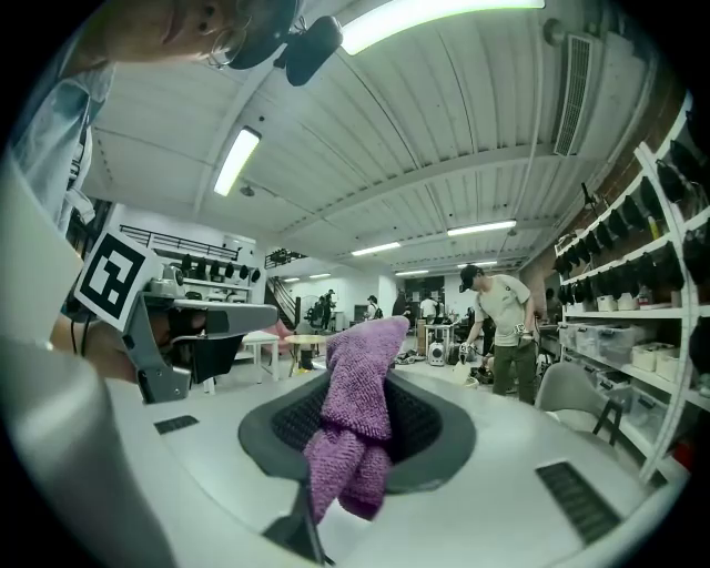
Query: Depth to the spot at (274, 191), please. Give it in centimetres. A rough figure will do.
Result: 237 cm.
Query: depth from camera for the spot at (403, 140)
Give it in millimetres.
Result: 1515 mm.
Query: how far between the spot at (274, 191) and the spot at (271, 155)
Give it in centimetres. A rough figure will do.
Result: 75 cm.
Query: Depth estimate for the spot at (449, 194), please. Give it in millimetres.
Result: 2361 mm.
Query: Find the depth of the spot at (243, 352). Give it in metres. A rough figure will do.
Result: 2.85 m.
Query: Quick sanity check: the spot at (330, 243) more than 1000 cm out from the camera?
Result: No.
